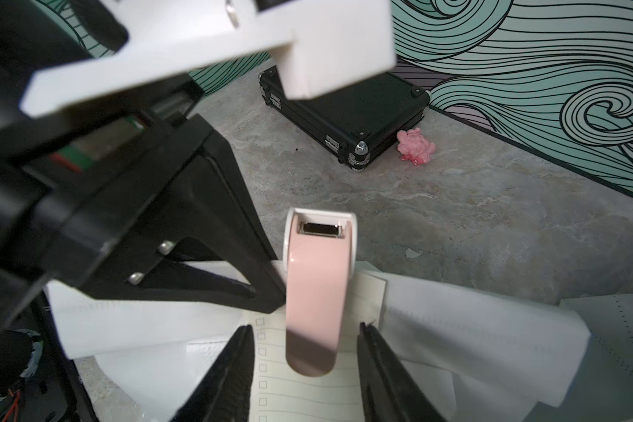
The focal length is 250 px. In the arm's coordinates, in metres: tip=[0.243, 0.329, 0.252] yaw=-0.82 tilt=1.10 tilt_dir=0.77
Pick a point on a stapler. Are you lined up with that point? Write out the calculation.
Stapler: at (314, 298)
Going straight down, the gripper lands at: (304, 348)
Error right in the picture ≈ 0.004 m
Error up in the picture ≈ 0.015 m
Picture right, in the arm's axes = (cos(yaw), sin(yaw)) = (cos(-0.82), sin(-0.82)) = (0.682, -0.731)
Picture up, in the arm's axes = (-sin(yaw), cos(yaw)) = (0.731, 0.682)
Move = error right * picture right + error up * picture up = 0.004 * (0.682, -0.731) + 0.015 * (0.731, 0.682) = (0.014, 0.007) m
New position = tip + move = (0.243, 0.329) + (0.014, 0.007) = (0.257, 0.336) m
Distance to move = sqrt(0.014^2 + 0.007^2) = 0.016 m
Lined up (within 0.02 m)? 0.016 < 0.02, so yes
